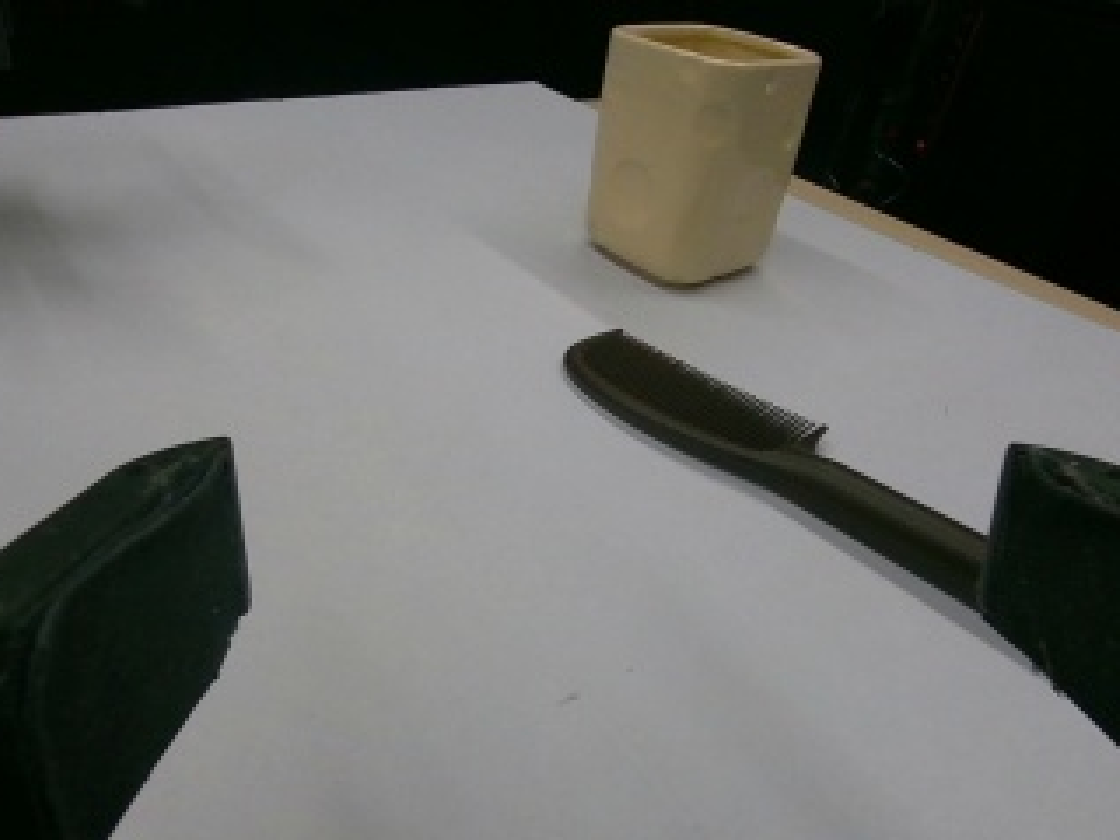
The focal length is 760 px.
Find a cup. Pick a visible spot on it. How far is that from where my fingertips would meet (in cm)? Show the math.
Where the fingertips would meet: at (608, 463), depth ≈ 11.2 cm
Cup: at (705, 85), depth ≈ 32.5 cm
Forward = object depth − fingertip depth = 32.5 − 11.2 = 21.3 cm
Right of the fingertips ≈ 5.8 cm
Down from the fingertips ≈ -14.9 cm
Total distance = √(forward² + right² + down²) = √(21.3² + 5.8² + (-14.9)²) = 26.6 cm
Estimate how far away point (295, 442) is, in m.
0.264
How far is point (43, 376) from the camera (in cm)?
28.1
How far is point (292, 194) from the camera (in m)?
0.442
